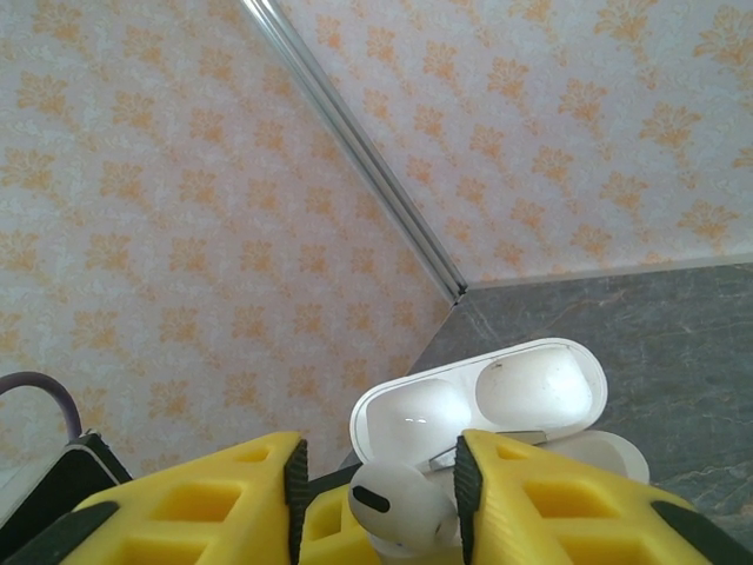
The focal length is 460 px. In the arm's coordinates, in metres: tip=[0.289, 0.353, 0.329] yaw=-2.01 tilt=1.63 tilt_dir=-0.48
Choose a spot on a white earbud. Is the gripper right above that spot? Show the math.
White earbud: at (398, 506)
Going straight down, the gripper lands at: (398, 469)
Gap right in the image ≈ -0.002 m
Gap up in the image ≈ -0.005 m
Image right, in the arm's axes = (cos(yaw), sin(yaw)) = (cos(-2.01), sin(-2.01)) = (-0.425, -0.905)
Image up, in the arm's axes = (-sin(yaw), cos(yaw)) = (0.905, -0.425)
Move = gap right * image right + gap up * image up = -0.002 * (-0.425, -0.905) + (-0.005) * (0.905, -0.425) = (-0.004, 0.004) m
New position = tip + move = (0.289, 0.353) + (-0.004, 0.004) = (0.285, 0.357) m
Distance to move = sqrt((-0.004)^2 + 0.004^2) = 0.006 m
Lined up (within 0.02 m)? 0.006 < 0.02, so yes
